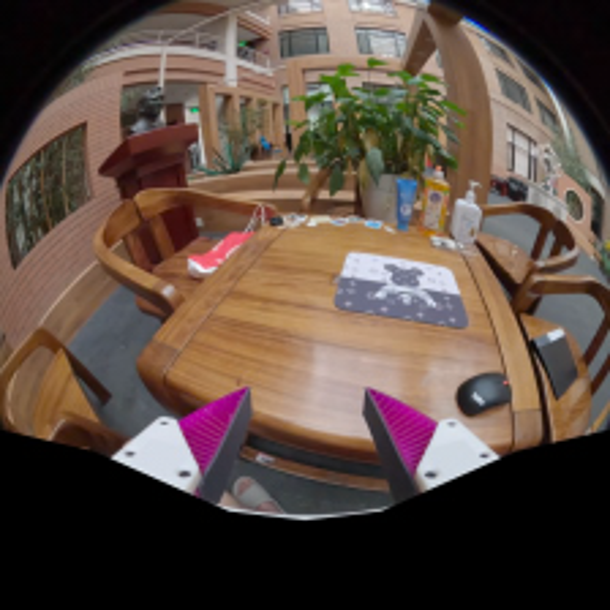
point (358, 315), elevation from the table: 0.0 cm
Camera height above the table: 27.1 cm
